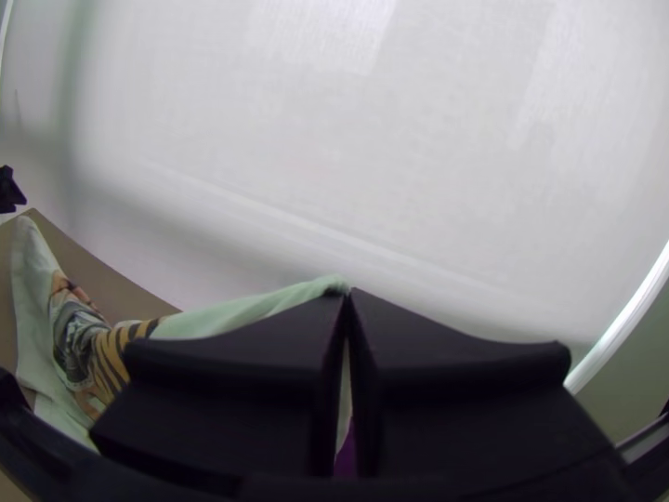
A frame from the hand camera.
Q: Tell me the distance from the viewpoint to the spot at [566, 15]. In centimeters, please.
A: 27.5
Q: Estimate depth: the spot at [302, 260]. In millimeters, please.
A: 538
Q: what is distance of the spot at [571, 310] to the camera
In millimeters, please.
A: 521
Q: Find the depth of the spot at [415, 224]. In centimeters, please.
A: 47.9
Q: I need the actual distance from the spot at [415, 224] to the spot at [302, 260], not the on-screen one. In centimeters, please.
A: 19.6
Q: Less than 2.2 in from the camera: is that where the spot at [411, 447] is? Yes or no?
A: yes
